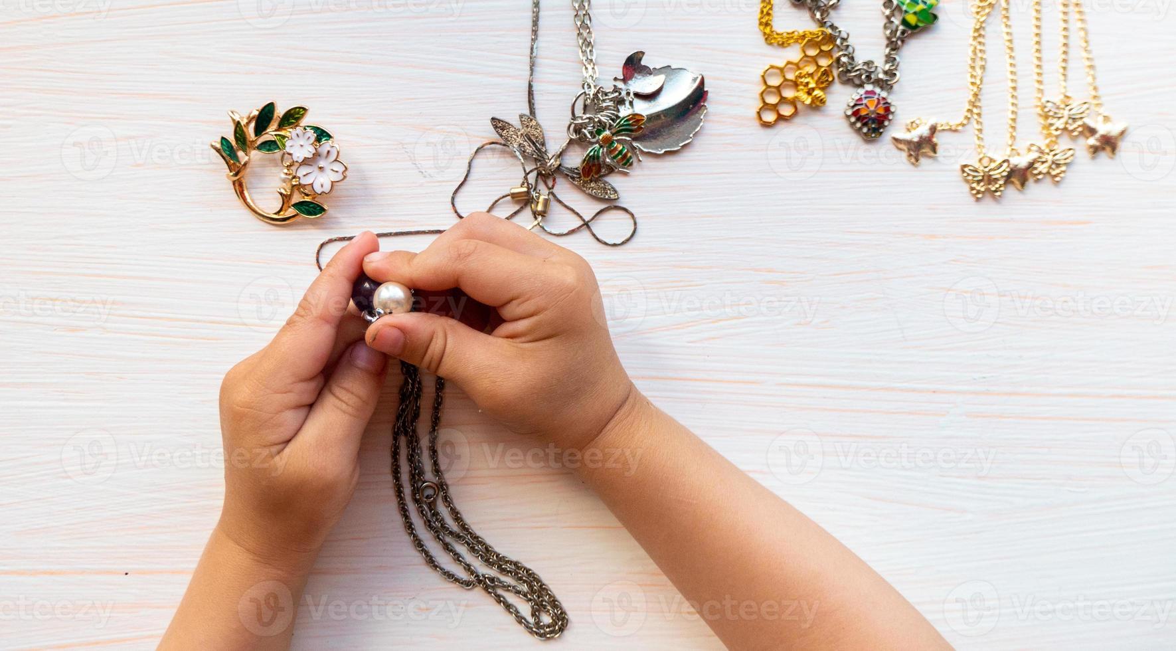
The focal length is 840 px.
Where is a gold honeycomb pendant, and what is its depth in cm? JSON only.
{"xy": [797, 82], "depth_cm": 29.9}
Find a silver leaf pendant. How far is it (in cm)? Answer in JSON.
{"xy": [663, 103], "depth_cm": 29.1}
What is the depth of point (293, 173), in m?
0.28
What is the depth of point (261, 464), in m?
0.24
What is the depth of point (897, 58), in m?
0.30
